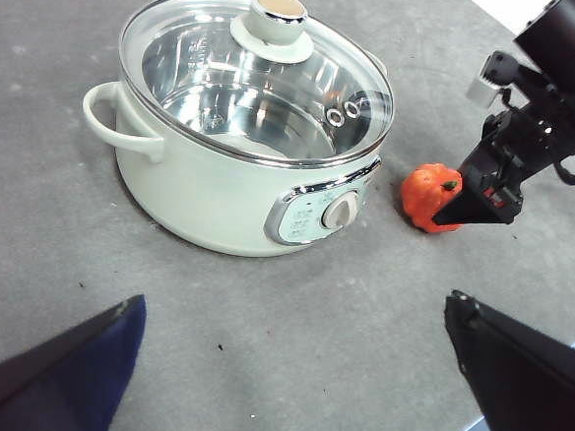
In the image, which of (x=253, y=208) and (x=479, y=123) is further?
(x=479, y=123)

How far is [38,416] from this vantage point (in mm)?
85

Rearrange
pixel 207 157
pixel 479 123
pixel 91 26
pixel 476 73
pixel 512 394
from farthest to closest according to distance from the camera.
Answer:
1. pixel 476 73
2. pixel 479 123
3. pixel 91 26
4. pixel 207 157
5. pixel 512 394

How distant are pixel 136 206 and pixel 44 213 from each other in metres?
0.078

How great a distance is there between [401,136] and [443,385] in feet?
1.154

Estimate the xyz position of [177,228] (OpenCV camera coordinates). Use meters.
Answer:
(-0.095, 0.012, 0.391)

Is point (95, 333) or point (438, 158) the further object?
point (438, 158)

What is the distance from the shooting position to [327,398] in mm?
362

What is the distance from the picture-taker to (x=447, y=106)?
71.2cm

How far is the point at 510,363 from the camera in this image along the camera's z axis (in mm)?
100

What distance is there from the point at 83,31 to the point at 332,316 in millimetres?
492

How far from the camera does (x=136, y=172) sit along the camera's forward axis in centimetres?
38.0

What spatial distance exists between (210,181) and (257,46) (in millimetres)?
116

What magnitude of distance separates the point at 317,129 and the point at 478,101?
0.559 feet

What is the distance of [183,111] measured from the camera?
17.71 inches

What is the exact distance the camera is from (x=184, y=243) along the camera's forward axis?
425mm

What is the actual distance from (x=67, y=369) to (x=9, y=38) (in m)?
0.597

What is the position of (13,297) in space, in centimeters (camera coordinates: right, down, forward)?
(-21.3, 6.4, 35.3)

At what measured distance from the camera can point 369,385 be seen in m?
0.378

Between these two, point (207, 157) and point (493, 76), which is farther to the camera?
point (493, 76)

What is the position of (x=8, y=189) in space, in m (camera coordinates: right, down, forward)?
(-0.254, -0.024, 0.415)

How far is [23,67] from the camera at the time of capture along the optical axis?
52.6cm

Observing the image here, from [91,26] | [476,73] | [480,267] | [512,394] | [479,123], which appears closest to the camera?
[512,394]
